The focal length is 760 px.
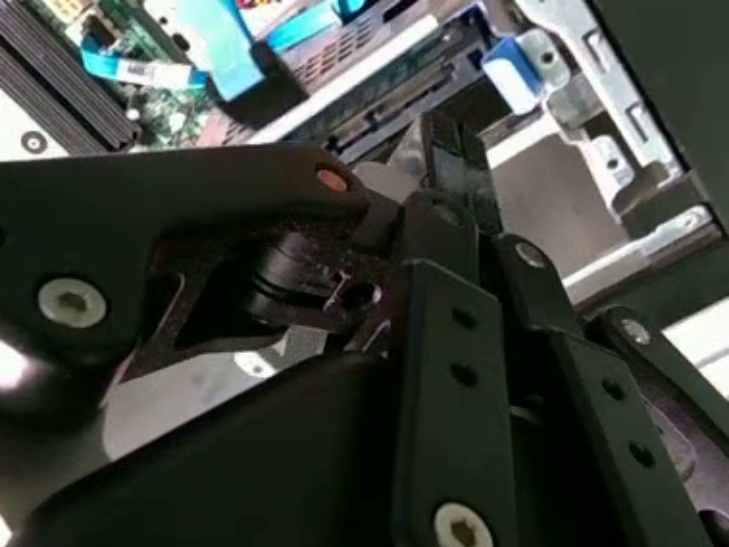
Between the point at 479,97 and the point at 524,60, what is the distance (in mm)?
15

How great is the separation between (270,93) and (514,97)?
74mm

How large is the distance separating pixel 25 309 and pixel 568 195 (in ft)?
0.753

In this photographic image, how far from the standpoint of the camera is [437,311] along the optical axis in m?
0.093

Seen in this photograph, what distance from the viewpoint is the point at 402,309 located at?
94mm

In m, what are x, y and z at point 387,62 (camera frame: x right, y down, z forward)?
(0.006, -0.055, 0.195)

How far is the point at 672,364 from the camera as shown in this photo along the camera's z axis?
0.118 meters

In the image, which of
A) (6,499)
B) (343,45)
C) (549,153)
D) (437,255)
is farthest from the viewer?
(549,153)

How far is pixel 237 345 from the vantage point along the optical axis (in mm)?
111

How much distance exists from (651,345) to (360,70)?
11.1 cm

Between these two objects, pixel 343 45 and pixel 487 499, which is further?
pixel 343 45

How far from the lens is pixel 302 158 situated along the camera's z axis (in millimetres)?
116

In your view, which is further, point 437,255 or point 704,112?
point 704,112

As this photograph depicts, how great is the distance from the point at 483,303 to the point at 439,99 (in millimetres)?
107

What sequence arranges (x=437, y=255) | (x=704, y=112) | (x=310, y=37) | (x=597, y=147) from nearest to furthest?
(x=437, y=255) → (x=704, y=112) → (x=597, y=147) → (x=310, y=37)

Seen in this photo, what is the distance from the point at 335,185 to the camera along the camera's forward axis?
116 millimetres

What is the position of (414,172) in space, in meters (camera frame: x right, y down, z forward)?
(0.010, -0.020, 0.148)

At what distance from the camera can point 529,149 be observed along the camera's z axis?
1.043ft

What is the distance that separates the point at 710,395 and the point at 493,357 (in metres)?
0.045

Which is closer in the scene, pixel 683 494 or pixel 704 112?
pixel 683 494

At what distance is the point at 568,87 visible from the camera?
0.194 meters

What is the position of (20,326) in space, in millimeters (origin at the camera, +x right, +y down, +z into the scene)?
(-30, 5, 68)

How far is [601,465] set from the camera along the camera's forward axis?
8.3 cm
